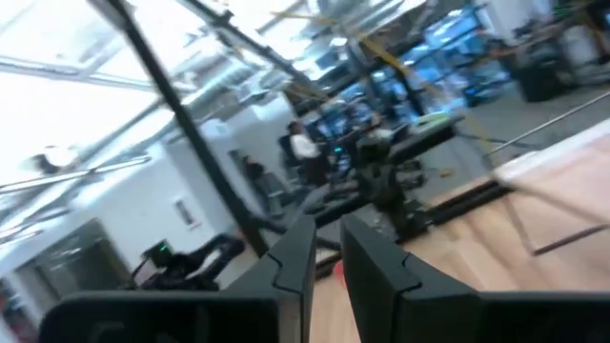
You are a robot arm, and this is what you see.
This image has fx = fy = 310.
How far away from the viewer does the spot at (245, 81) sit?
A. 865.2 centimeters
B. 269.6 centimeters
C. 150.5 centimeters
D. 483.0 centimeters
D
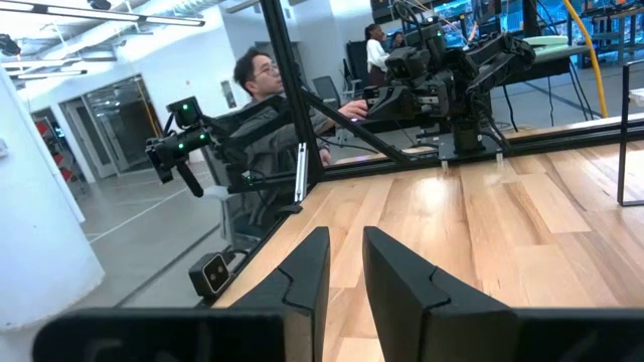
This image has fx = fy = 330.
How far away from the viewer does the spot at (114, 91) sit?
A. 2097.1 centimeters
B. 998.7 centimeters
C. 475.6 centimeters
C
